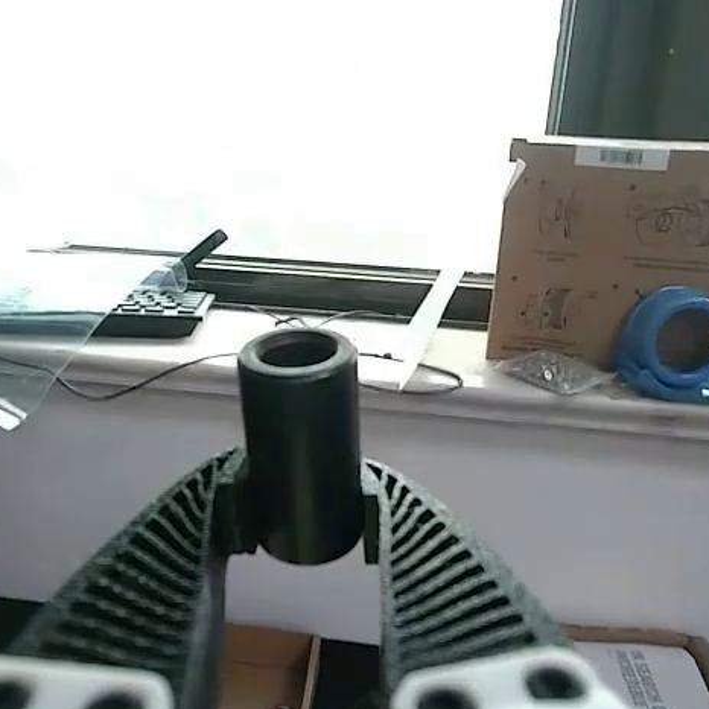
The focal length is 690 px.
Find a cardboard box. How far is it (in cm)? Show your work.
Position in the image: (609, 219)
Endpoints: (611, 361), (629, 142)
Size in the image = sqrt((629 - 611)^2 + (361 - 142)^2) = 220 px
True size: about 17.5 cm
Depth = focal length * true size / size in the image = 690 * 17.5 / 220 = 54.9 cm
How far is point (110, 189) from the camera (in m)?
0.823
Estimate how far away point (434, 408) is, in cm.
56.4
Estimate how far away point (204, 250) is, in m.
0.740
